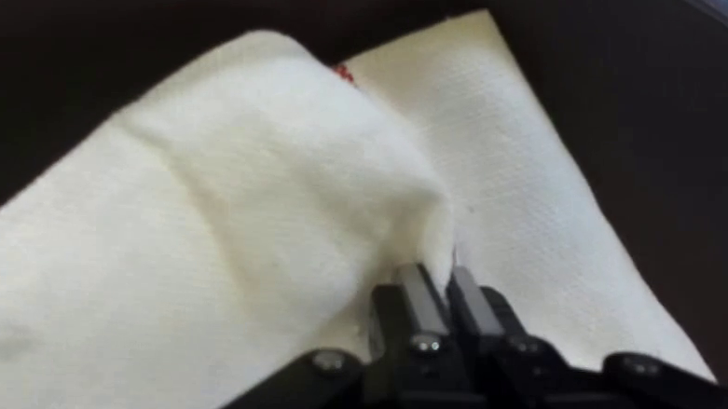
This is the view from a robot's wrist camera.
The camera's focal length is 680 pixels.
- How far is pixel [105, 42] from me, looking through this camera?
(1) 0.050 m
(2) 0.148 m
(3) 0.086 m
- 2
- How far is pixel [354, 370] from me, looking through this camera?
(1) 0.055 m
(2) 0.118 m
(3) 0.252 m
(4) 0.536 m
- 2
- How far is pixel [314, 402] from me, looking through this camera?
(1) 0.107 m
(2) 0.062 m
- 1
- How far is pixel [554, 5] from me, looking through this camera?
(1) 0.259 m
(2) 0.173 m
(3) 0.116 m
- 2
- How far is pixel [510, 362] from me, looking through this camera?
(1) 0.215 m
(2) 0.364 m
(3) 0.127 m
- 3
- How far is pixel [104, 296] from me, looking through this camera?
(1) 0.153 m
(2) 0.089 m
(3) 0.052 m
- 1
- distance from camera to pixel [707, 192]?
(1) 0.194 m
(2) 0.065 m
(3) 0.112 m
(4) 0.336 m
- 1
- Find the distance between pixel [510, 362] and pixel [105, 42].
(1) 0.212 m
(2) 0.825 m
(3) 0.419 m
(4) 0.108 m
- 4
